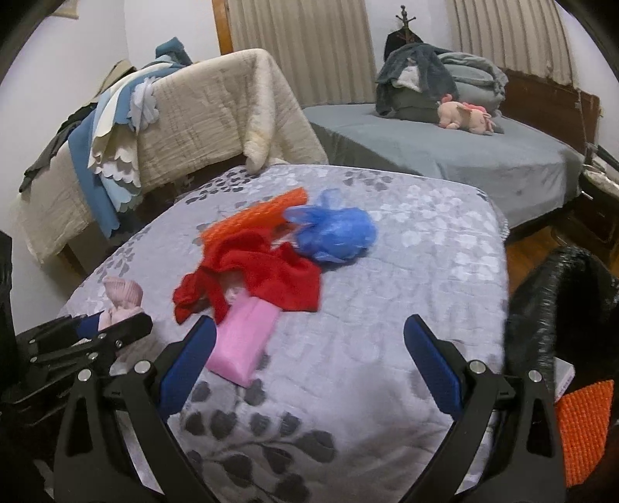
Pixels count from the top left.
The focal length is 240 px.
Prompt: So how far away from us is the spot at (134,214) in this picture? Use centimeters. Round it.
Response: 50 centimeters

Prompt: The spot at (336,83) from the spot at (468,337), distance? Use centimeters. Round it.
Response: 269 centimeters

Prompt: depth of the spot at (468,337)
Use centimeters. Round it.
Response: 14 centimeters

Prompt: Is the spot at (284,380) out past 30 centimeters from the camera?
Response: no

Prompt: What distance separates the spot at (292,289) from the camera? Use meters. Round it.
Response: 0.21 meters

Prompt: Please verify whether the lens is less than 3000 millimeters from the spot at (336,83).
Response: yes

